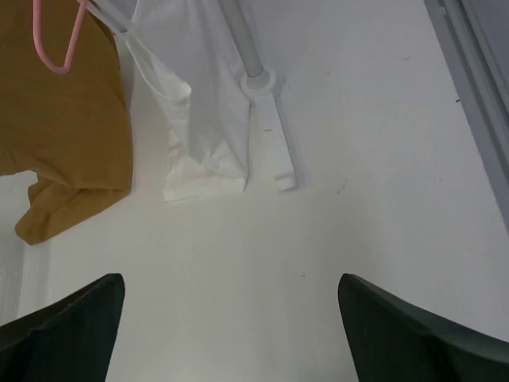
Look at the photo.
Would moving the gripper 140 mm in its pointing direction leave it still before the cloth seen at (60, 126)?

Yes

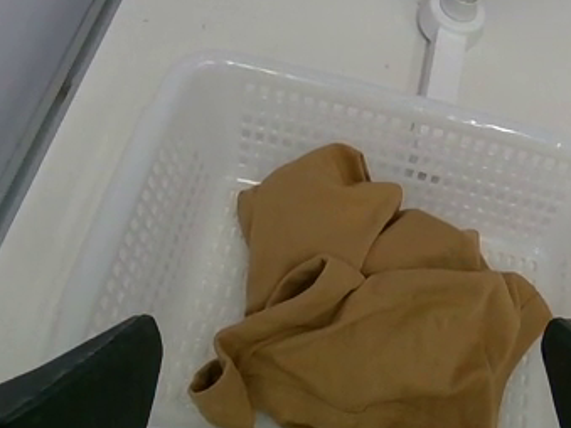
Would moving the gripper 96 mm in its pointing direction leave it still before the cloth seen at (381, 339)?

Yes

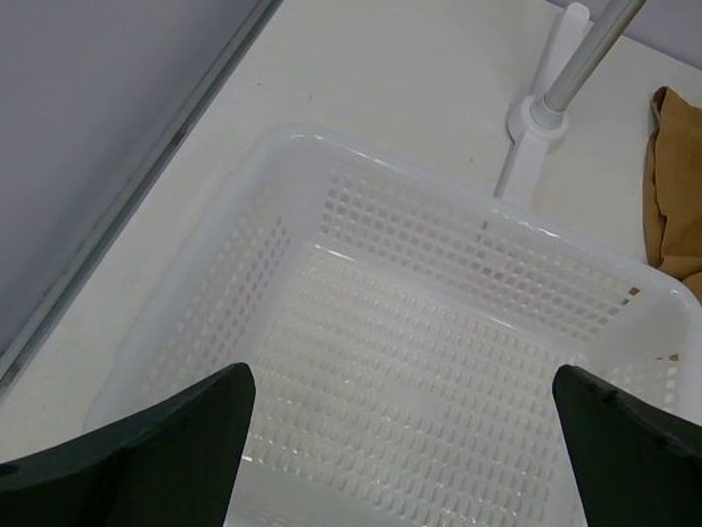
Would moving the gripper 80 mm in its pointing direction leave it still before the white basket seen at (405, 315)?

Yes

